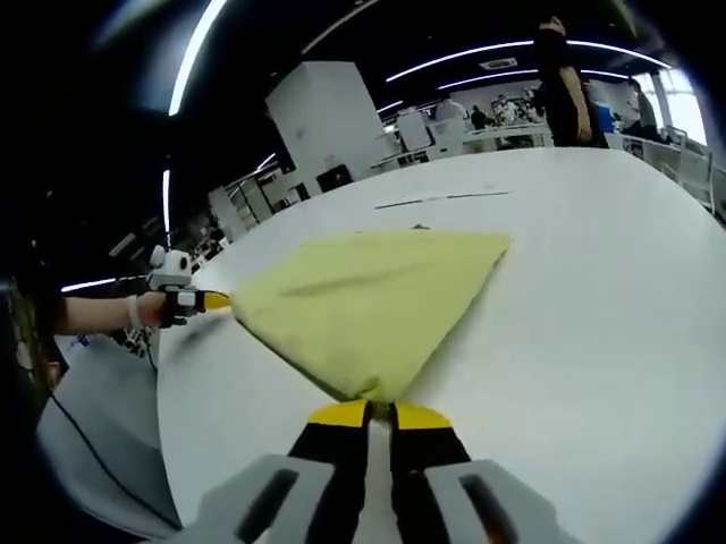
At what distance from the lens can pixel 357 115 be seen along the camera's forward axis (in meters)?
2.593

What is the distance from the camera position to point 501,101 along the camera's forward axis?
11.790 feet

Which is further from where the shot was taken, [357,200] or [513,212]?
[357,200]

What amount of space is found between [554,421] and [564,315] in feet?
0.234

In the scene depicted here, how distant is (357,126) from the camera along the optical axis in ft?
8.599

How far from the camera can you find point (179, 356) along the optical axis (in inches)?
11.39

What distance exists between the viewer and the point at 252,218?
5.337 m

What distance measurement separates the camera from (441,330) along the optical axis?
0.139 metres

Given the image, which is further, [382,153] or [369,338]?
[382,153]

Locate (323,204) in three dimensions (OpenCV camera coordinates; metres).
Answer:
(-0.215, -0.347, 0.924)

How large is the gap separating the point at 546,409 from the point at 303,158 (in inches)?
137.76

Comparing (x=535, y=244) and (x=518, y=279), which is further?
(x=535, y=244)

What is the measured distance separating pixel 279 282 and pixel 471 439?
305 mm

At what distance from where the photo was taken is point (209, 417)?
153mm

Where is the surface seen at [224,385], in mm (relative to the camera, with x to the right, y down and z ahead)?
(-149, 95, 186)

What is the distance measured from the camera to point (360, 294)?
0.206m

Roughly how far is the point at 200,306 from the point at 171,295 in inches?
2.40

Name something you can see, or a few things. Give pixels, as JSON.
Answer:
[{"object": "person", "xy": [562, 68]}]
